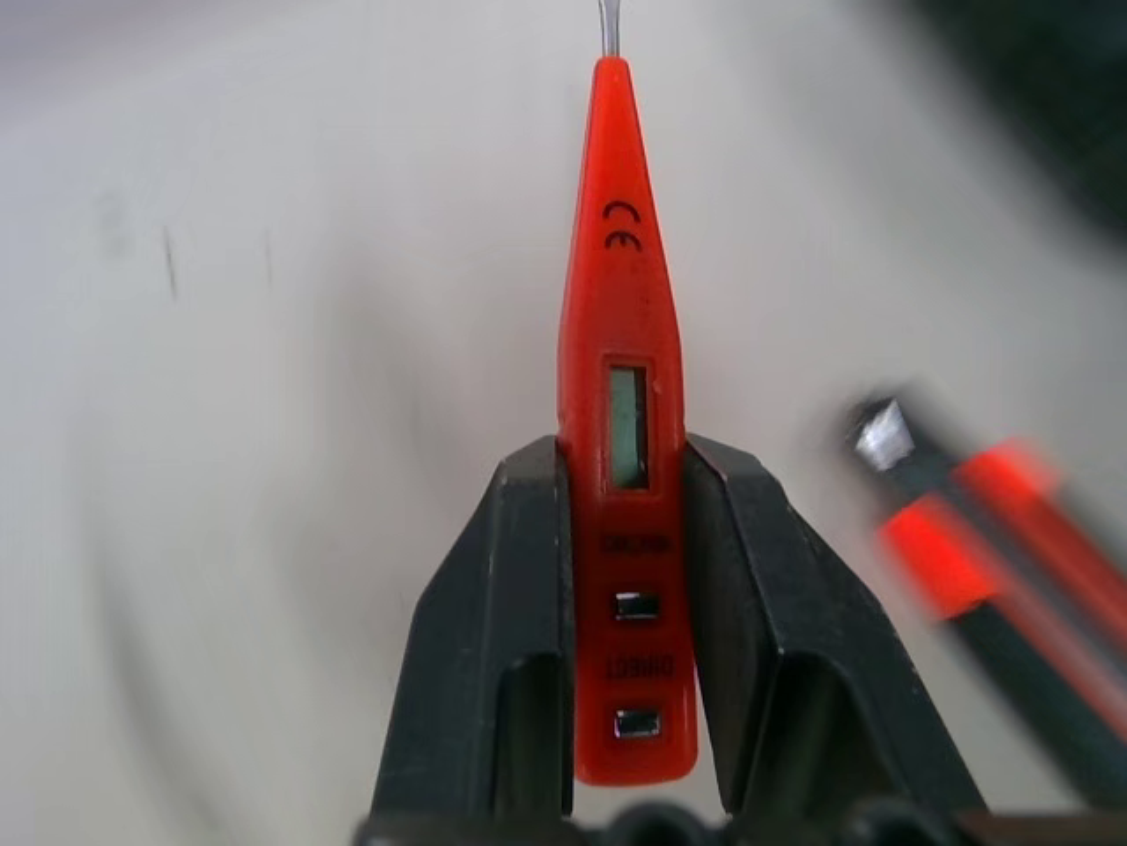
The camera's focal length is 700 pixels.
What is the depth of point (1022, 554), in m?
0.103
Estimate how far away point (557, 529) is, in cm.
7.1
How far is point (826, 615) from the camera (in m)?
0.063
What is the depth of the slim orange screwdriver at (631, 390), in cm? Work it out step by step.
Physical size ≈ 1.6 cm
Endpoints: (558, 394), (681, 389)
Size in the image = sqrt((681 - 558)^2 + (394 - 389)^2) = 123 px
Depth = focal length * physical size / size in the image = 700 * 1.6 / 123 = 9.1 cm
